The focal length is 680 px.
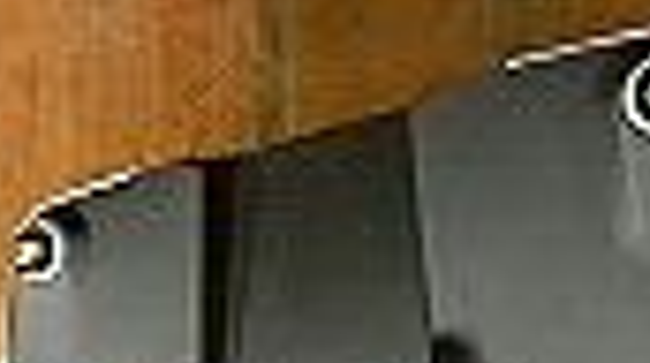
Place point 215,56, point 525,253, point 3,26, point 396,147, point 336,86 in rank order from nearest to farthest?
1. point 525,253
2. point 396,147
3. point 336,86
4. point 215,56
5. point 3,26

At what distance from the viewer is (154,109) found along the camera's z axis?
3.250ft

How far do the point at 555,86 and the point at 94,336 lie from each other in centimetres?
41.5

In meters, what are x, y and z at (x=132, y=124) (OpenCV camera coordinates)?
(-0.269, -0.079, 1.006)

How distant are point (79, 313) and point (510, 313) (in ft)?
1.23

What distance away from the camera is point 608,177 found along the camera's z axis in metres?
0.40

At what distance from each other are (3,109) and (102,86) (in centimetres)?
21.0

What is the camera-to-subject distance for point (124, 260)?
1.926 ft

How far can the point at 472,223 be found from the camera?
0.44m

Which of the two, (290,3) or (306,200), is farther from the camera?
(290,3)

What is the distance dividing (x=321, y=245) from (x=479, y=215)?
0.14 metres

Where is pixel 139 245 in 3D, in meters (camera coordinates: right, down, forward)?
(-0.152, 0.055, 0.584)

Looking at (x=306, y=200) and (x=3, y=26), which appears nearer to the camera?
(x=306, y=200)

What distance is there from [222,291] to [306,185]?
0.359 feet

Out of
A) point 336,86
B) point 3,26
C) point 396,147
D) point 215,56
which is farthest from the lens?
point 3,26

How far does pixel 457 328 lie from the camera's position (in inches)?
16.37

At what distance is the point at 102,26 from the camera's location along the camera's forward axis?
1.08m

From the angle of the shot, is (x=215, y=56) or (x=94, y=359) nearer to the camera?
(x=94, y=359)

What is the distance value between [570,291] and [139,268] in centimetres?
35.0

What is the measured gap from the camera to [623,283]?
379 mm

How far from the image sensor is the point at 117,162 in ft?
3.30

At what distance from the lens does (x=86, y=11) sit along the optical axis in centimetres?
109.9

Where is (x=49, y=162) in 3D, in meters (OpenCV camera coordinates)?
(-0.409, -0.026, 1.072)
